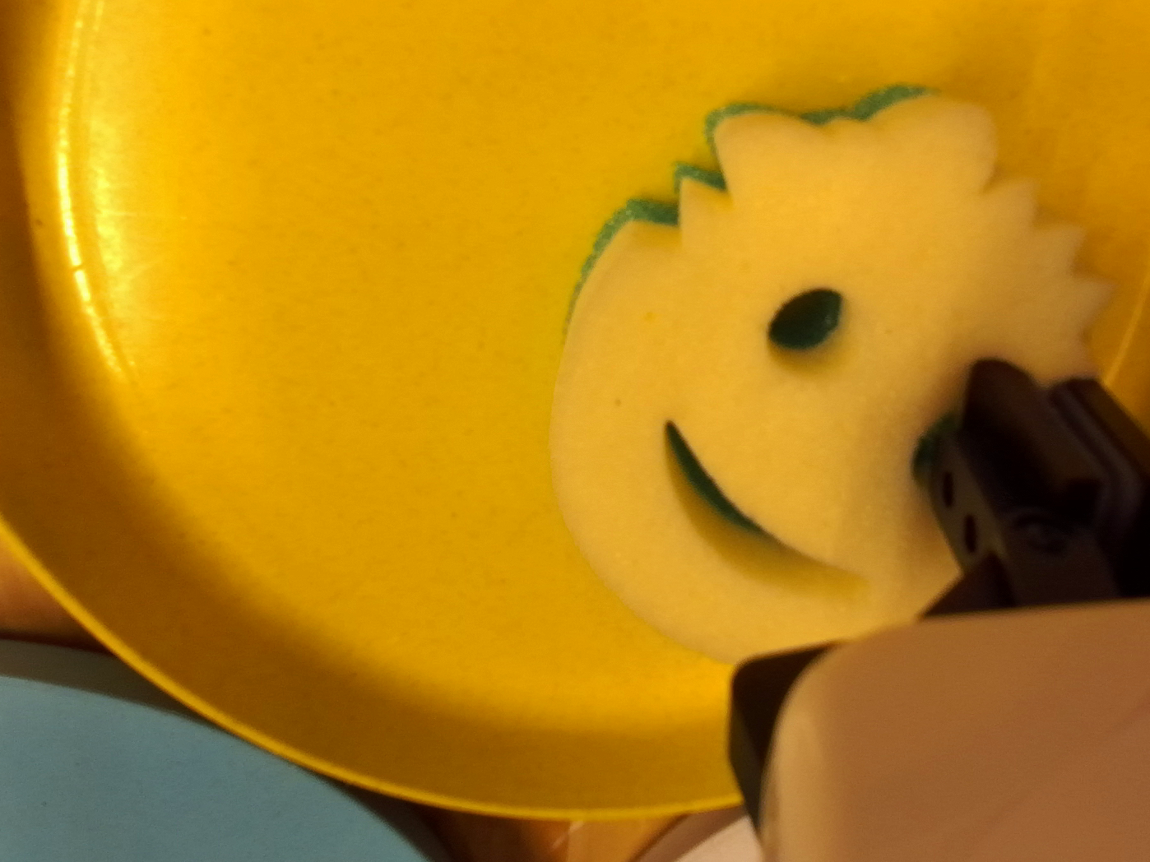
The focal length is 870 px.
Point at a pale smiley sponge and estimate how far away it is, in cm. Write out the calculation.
Pixel: (886, 217)
Edge pixels: (640, 616), (973, 106)
Apparent span = sqrt((973 - 640)**2 + (616 - 106)**2) = 609 px
Real span ~ 10.5 cm
Distance = focal length * real span / apparent span = 870 * 10.5 / 609 = 15.0 cm
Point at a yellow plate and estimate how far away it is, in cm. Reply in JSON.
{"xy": [249, 205], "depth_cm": 15.9}
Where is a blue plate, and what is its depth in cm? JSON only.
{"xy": [68, 788], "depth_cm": 20.7}
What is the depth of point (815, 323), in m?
0.160
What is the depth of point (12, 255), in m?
0.153
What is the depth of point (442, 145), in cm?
15.9
